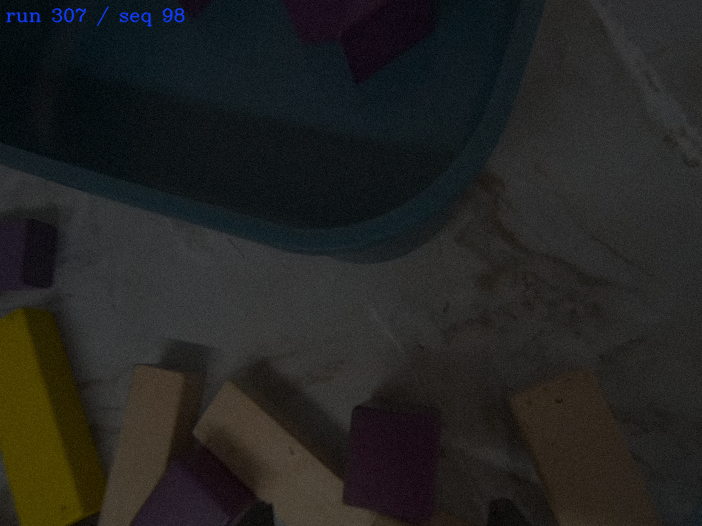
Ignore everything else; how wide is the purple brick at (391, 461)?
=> It's about 1.2 in across.
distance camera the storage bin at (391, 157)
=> The storage bin at (391, 157) sits about 6.7 in away.
